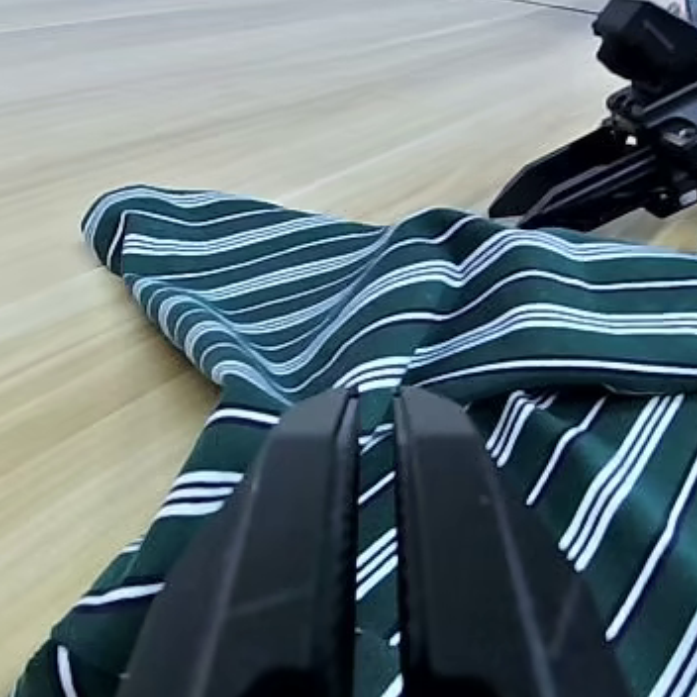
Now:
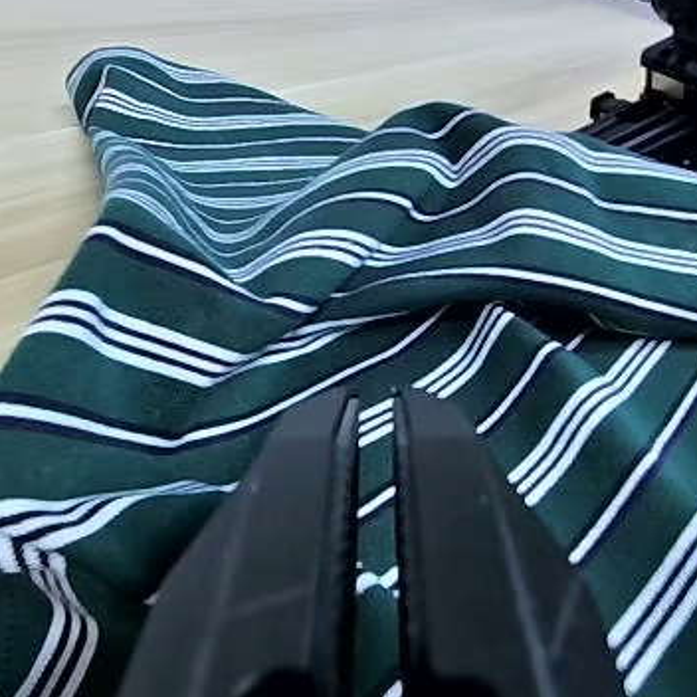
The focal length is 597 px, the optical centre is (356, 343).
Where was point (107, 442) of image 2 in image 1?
hidden
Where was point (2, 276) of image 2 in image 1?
[96, 419]
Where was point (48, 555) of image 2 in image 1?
hidden
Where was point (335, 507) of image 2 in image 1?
on the gripper
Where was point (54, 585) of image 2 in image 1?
out of view
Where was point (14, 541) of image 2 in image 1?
hidden
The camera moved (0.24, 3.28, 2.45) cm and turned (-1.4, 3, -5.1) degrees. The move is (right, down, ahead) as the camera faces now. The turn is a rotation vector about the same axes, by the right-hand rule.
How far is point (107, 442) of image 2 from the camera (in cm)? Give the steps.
Same point in image 1: hidden, so can't triangulate
Depth ≈ 13.1 cm
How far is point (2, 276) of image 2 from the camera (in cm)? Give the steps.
Same point in image 1: (96, 419)
Lens distortion: small
With the camera's turn undone = (96, 419) rotated by (1.4, -3, 5.1) degrees = (53, 381)
Disparity in y = 381 - 276 = 105 px
Pixels from centre = 381 - 343 = 38 px
Depth = (focal length * move down - pixels from centre * move ahead) / disparity = (597 * 3.28 - 38 * 2.45) / 105 = (1958.16 - 93.1) / 105 = 1865.06 / 105 = 17.8 cm
